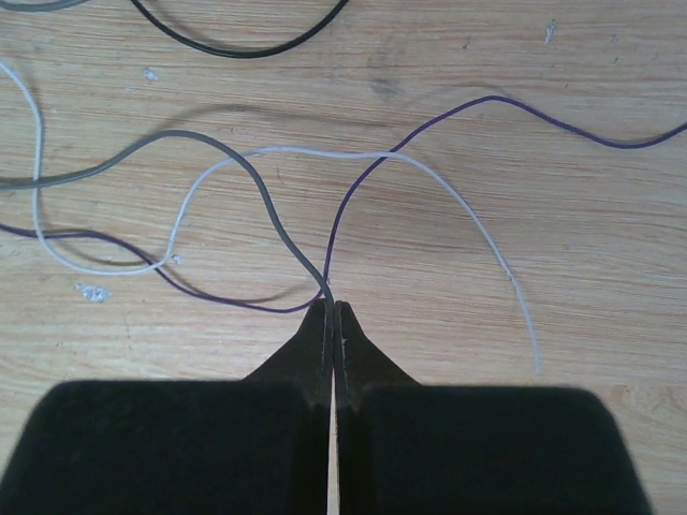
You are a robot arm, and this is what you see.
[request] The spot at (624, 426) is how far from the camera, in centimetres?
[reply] 3.1 cm
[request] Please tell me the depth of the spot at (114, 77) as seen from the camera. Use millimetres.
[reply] 183 mm
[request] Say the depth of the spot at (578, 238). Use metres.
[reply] 0.201 m
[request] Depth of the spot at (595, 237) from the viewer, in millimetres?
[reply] 201 mm
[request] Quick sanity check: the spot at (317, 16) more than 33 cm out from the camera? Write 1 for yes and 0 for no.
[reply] 0
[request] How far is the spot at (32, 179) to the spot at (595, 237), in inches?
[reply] 10.5 in
